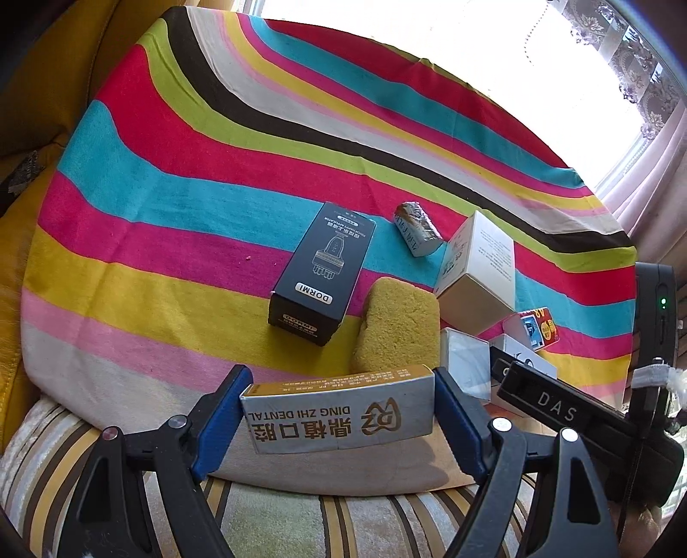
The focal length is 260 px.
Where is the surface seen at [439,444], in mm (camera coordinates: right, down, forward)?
(67, 99, 149)

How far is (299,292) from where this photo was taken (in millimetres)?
132

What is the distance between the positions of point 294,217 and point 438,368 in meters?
0.162

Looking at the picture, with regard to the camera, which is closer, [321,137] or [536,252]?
[321,137]

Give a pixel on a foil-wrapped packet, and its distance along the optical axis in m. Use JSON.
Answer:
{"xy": [417, 230], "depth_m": 0.212}

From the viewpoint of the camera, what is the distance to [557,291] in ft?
1.000

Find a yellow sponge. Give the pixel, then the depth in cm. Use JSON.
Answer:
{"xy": [395, 326], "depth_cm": 14.9}

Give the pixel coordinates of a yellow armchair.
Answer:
(39, 86)

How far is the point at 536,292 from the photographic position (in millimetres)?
276

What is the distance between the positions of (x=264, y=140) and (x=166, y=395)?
0.268 meters

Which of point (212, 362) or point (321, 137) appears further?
point (321, 137)

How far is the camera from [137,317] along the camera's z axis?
5.19 inches

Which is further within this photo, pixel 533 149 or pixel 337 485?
pixel 533 149

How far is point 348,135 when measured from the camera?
31.6cm

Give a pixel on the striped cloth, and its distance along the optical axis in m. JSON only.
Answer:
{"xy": [180, 223], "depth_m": 0.174}

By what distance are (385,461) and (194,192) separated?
25.0 cm

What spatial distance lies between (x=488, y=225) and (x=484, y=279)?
0.247 ft

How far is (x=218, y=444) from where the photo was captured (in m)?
0.074

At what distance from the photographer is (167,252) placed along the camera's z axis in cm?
16.0

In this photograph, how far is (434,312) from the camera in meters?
0.162

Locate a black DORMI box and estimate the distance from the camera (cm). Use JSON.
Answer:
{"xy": [322, 266], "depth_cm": 14.3}

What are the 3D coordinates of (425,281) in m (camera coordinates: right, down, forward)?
(0.073, -0.013, 0.216)
